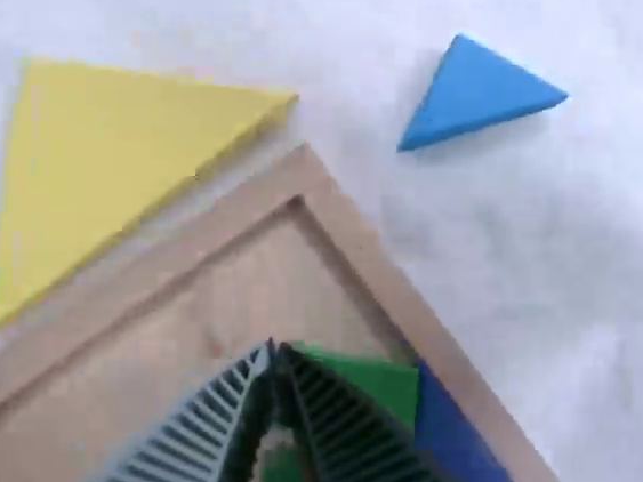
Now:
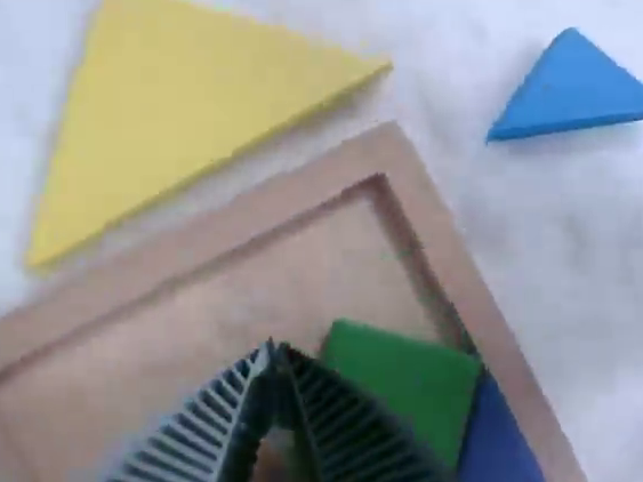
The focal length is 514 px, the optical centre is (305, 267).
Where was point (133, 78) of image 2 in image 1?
[62, 143]
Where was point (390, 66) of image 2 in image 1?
[295, 97]
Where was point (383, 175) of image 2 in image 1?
[302, 196]
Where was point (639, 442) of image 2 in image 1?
[589, 418]
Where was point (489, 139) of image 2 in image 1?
[400, 150]
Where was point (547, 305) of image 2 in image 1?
[480, 297]
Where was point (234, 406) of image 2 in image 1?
on the gripper
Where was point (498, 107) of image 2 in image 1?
[408, 120]
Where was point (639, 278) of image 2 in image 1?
[566, 260]
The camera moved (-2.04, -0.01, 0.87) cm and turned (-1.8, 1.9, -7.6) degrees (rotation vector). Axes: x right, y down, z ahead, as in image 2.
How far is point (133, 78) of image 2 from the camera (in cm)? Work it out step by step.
Match in image 1: (62, 143)
Lens distortion: small
Without the rotation = (62, 143) rotated by (1.8, -1.9, 7.6) degrees = (59, 91)
Parallax in x = 59 - 133 = -74 px
Pixels from centre = 59 - 305 = -246 px
Depth = (focal length × move right - pixels from centre × move ahead) / parallax = (514 × (-2.04) - (-246) × 0.87) / (-74) = (-1048.56 - (-214.02)) / (-74) = -834.54 / (-74) = 11.3 cm
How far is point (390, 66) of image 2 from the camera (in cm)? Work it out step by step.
Match in image 1: (295, 97)
Lens distortion: small
Without the rotation = (295, 97) rotated by (1.8, -1.9, 7.6) degrees = (302, 78)
Parallax in x = 302 - 390 = -88 px
Pixels from centre = 302 - 305 = -3 px
Depth = (focal length × move right - pixels from centre × move ahead) / parallax = (514 × (-2.04) - (-3) × 0.87) / (-88) = (-1048.56 - (-2.61)) / (-88) = -1045.95 / (-88) = 11.9 cm
